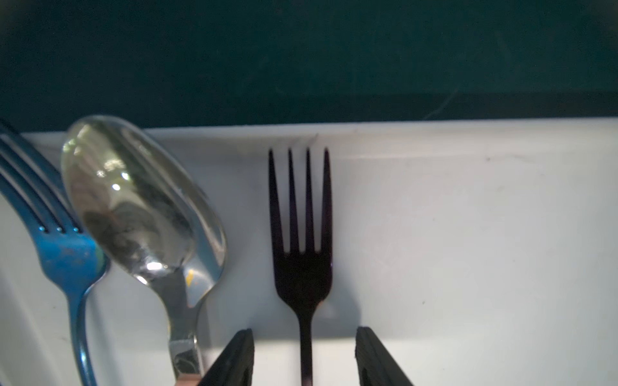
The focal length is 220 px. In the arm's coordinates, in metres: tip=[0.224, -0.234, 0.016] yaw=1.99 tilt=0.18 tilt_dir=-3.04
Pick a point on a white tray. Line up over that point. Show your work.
White tray: pixel (468, 234)
Spot straight below the gripper: (306, 319)
Offset right in the image ≈ 0.066 m
Offset up in the image ≈ 0.036 m
Image right, in the arm's axes = (cos(yaw), sin(yaw)) = (cos(1.99), sin(1.99)) = (-0.407, 0.913)
Image up, in the arm's axes = (-sin(yaw), cos(yaw)) = (-0.913, -0.407)
Move = offset right · image right + offset up · image up = 0.066 · (-0.407, 0.913) + 0.036 · (-0.913, -0.407) = (-0.060, 0.046) m
Goal = tip + move = (0.224, -0.234) + (-0.060, 0.046) = (0.164, -0.188) m
Length of the move = √((-0.060)² + 0.046²) = 0.076 m
Lined up before moving (within 0.02 m)? 0.076 ≥ 0.02, so no
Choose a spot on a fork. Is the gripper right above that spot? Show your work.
Fork: pixel (300, 267)
Spot straight below the gripper: (306, 319)
Offset right in the image ≈ -0.002 m
Offset up in the image ≈ 0.024 m
Image right, in the arm's axes = (cos(yaw), sin(yaw)) = (cos(1.99), sin(1.99)) = (-0.407, 0.913)
Image up, in the arm's axes = (-sin(yaw), cos(yaw)) = (-0.913, -0.407)
Move = offset right · image right + offset up · image up = -0.002 · (-0.407, 0.913) + 0.024 · (-0.913, -0.407) = (-0.021, -0.012) m
Goal = tip + move = (0.224, -0.234) + (-0.021, -0.012) = (0.203, -0.246) m
Length of the move = √((-0.021)² + (-0.012)²) = 0.024 m
Lined up (within 0.02 m)? 0.024 ≥ 0.02, so no
